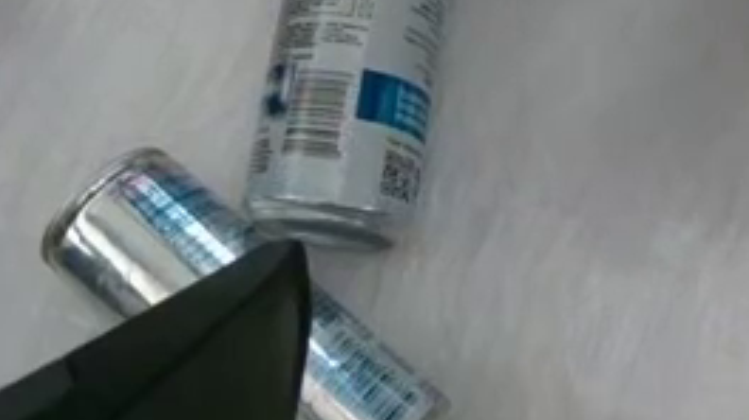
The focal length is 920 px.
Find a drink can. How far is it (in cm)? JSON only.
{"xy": [356, 55], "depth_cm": 30.2}
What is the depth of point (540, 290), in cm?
33.7
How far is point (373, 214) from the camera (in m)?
0.29
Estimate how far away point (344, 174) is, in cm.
29.1
